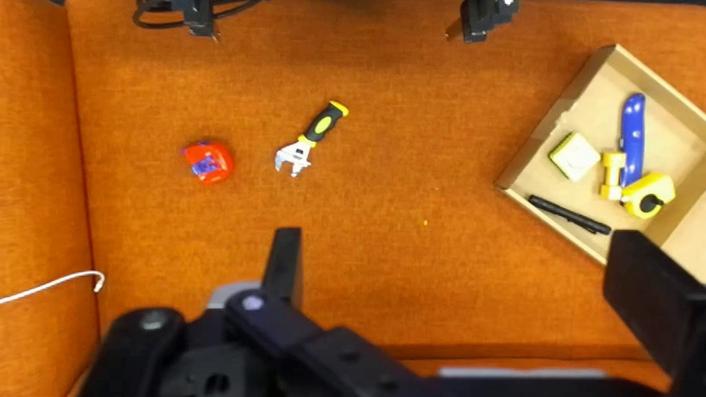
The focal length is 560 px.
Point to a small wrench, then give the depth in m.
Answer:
(315,132), 0.766 m

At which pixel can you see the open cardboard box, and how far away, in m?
[675, 101], 0.782 m

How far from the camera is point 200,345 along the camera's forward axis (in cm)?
11.1

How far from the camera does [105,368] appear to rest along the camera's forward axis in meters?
0.095

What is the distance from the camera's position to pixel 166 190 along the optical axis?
787mm

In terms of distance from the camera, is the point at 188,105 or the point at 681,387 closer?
the point at 681,387

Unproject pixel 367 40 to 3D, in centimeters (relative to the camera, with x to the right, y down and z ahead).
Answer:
(2.1, -22.1, 77.6)

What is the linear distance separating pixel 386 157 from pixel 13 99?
480 mm

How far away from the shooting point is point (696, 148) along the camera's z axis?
0.837 meters

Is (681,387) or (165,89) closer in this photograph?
(681,387)

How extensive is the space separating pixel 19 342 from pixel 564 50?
2.729 feet

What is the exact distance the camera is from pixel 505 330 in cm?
87.3

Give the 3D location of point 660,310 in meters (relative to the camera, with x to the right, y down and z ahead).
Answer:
(0.073, 0.027, 0.133)

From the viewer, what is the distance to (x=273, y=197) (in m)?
0.801

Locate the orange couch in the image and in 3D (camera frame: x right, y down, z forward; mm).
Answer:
(399, 64), at (65, -190, 785)

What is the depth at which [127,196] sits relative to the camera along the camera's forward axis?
2.577 ft

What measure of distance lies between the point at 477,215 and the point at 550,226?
4.58 inches

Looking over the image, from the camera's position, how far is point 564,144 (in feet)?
2.629

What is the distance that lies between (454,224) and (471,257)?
0.060m

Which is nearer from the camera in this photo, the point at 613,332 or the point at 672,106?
the point at 672,106
